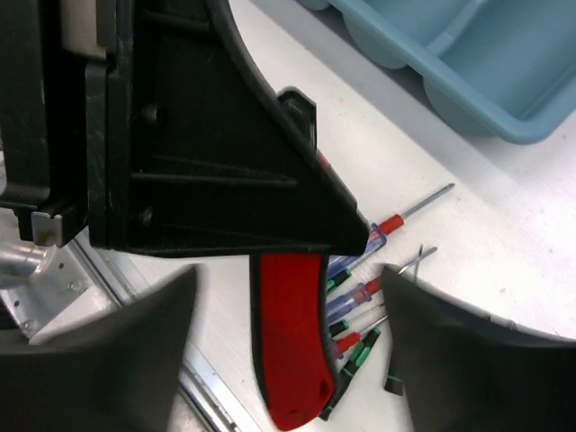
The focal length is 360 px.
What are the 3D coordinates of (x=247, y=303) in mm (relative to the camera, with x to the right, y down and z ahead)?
(-47, 88, 365)

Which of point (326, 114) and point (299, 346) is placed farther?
point (326, 114)

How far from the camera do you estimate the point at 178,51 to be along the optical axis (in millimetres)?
94

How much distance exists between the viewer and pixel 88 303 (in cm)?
37.3

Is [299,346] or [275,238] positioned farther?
[299,346]

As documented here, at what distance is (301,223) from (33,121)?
3.12 inches

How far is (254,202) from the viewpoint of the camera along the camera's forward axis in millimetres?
116

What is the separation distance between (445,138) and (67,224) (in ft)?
1.278

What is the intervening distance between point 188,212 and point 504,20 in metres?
0.464

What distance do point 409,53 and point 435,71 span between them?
0.030 metres

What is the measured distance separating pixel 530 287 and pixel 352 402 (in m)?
0.209

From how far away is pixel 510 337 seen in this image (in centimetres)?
7.0

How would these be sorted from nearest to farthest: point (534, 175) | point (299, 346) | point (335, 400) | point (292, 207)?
point (292, 207)
point (299, 346)
point (335, 400)
point (534, 175)

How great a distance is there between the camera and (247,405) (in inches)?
13.45

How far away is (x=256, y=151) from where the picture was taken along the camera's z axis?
0.109 m

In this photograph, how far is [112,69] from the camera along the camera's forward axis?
0.085m

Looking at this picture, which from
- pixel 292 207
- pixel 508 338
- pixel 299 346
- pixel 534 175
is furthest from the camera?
pixel 534 175

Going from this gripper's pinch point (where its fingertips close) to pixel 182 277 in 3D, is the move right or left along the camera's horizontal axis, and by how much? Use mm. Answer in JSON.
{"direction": "left", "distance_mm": 38}

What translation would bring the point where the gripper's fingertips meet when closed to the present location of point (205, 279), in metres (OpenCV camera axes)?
(-0.090, 0.041, 0.227)

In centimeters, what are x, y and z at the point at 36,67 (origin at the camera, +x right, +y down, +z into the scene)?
(-5.8, -3.4, 7.9)

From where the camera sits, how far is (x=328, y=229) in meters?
0.124

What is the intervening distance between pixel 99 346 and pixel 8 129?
0.187 ft

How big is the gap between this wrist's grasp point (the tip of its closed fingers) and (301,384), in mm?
53

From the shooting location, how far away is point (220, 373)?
35.1 centimetres

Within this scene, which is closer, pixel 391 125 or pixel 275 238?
pixel 275 238

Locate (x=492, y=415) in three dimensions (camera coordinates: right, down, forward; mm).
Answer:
(35, 35, 62)

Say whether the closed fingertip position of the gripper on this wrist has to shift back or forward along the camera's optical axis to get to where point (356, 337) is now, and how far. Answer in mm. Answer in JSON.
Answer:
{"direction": "forward", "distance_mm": 190}
